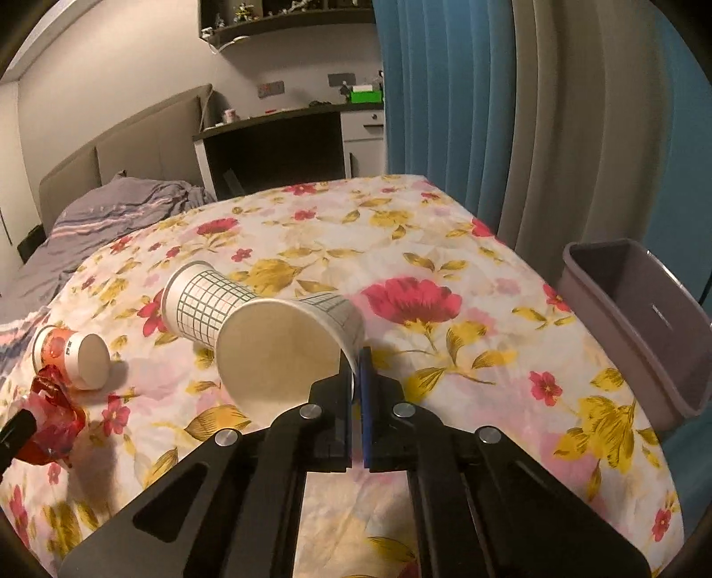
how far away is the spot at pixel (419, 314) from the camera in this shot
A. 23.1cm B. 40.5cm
A. 23.1cm
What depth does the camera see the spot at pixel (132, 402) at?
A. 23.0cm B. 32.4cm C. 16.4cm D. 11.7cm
C. 16.4cm
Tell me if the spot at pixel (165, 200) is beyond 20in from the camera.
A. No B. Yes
B. Yes
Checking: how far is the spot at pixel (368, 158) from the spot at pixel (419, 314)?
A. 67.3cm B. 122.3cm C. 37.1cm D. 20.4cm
B. 122.3cm
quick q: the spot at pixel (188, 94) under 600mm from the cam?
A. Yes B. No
B. No
